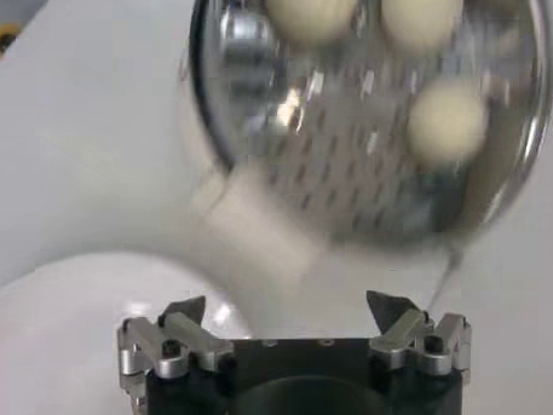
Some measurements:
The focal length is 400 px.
- Depth of the steamer at pixel (364, 114) from the viewer, in millimetres?
- Estimated at 356mm.
- How far from the camera would you say pixel (339, 205) is, in millimetres?
- Depth: 351mm.
- Out of pixel (275, 78) and pixel (26, 207), which one is the farther away?
- I think pixel (26, 207).
- Distance of pixel (437, 167) from the lens, in millimetres?
- 373mm.
